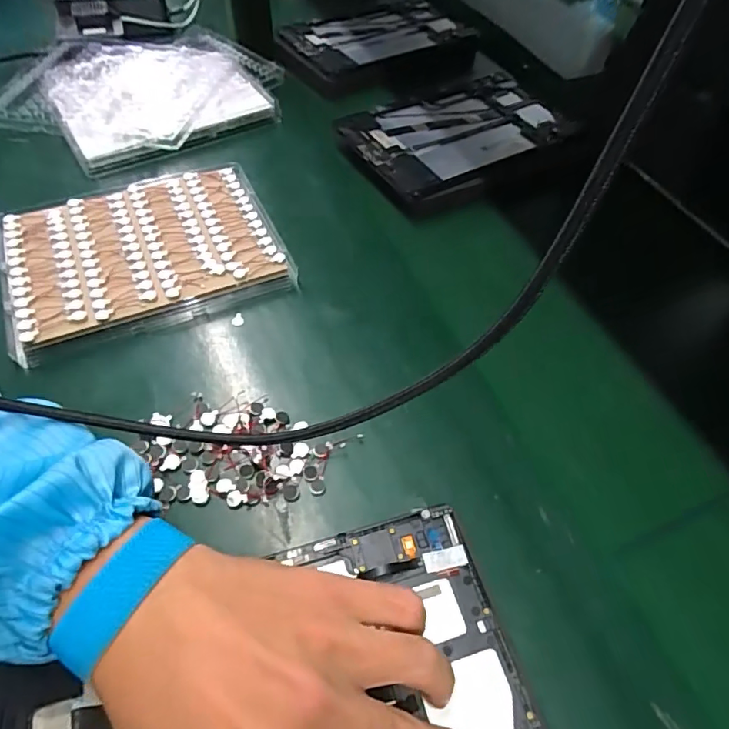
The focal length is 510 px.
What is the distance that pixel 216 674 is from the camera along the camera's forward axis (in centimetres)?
16.6

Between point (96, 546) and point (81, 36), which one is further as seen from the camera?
point (81, 36)

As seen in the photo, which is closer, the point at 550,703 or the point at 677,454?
the point at 550,703

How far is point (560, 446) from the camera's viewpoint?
352 millimetres

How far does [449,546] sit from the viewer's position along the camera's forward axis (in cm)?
27.2

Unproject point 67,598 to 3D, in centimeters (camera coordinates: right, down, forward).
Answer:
(-10.4, 8.2, 17.8)

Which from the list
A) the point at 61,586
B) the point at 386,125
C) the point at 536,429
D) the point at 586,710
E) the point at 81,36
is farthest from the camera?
the point at 81,36

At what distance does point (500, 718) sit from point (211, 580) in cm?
18.3

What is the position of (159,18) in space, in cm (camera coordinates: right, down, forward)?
(-27.6, -46.7, 69.6)

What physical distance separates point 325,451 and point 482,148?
0.399 metres

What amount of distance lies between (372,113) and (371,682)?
1.812 ft

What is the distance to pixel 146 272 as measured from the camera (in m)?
0.403

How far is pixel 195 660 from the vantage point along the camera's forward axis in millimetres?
167

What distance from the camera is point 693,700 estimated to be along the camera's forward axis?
0.256 metres

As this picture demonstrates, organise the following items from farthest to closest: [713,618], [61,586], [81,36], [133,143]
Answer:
1. [81,36]
2. [133,143]
3. [713,618]
4. [61,586]

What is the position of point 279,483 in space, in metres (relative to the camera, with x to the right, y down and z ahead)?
(-0.053, 0.074, 0.316)

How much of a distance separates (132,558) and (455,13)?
849mm

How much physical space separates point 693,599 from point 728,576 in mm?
31

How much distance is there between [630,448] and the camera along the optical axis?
1.182 feet

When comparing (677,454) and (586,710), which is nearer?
(586,710)

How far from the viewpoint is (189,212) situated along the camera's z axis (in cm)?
45.1

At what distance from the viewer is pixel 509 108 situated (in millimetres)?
589

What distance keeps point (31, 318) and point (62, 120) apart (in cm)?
25.7
